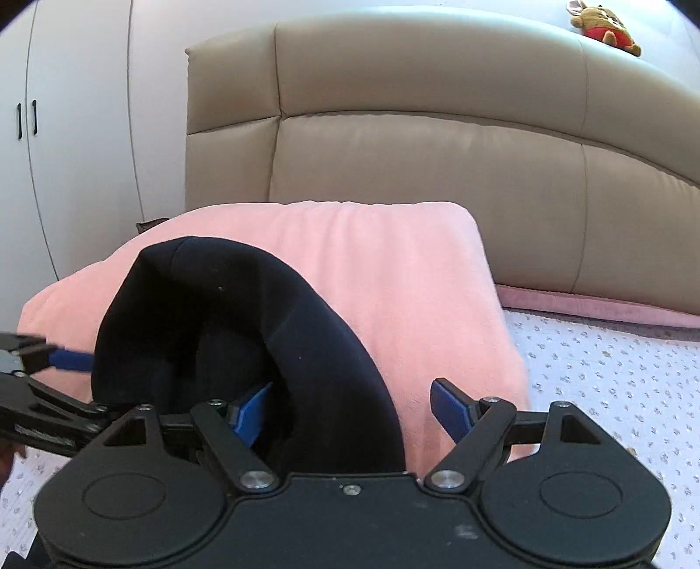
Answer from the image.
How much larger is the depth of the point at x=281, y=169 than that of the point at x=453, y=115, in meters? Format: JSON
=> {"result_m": 0.123}
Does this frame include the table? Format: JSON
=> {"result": false}
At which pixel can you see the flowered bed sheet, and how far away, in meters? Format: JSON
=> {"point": [613, 376], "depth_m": 0.397}
